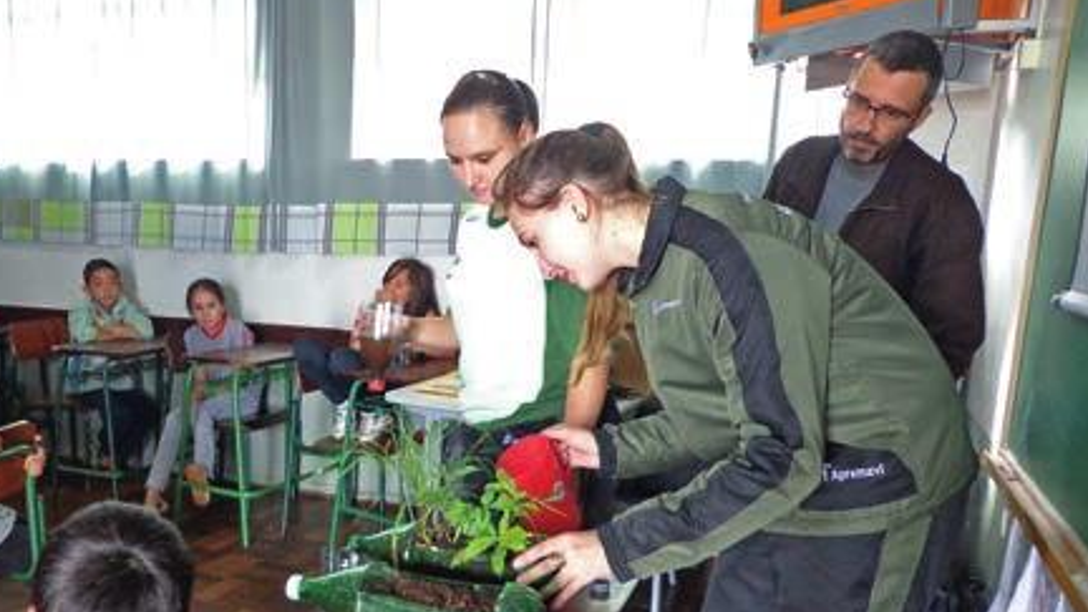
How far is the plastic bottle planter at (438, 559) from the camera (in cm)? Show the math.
Edge pixels: (349, 539), (511, 574)
Real size ≈ 22.3 cm
Size in pixels = sqrt((511 - 349)^2 + (574 - 539)^2) = 166 px
Focal length ≈ 940 px
Depth = focal length * real size / size in pixels = 940 * 22.3 / 166 = 126.3 cm
